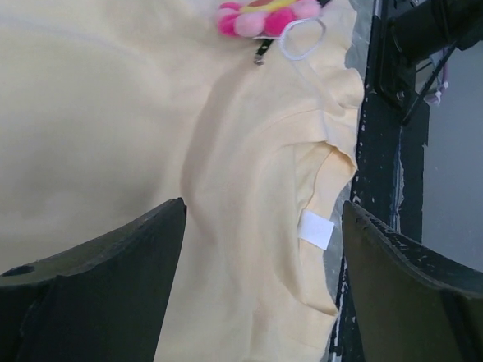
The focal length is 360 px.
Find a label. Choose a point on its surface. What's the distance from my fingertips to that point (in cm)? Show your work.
Where the fingertips would meet: at (262, 209), depth: about 14.9 cm
Label: at (315, 229), depth: about 30.1 cm
Forward = object depth - fingertip depth = 30.1 - 14.9 = 15.2 cm
Right of the fingertips: about 3.9 cm
Down from the fingertips: about 3.5 cm
Total distance = sqrt(forward^2 + right^2 + down^2) = sqrt(15.2^2 + 3.9^2 + 3.5^2) = 16.1 cm
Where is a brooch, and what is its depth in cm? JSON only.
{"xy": [271, 16], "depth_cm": 18.0}
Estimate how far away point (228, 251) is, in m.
0.244
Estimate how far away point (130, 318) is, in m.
0.093
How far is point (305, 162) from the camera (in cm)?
30.9
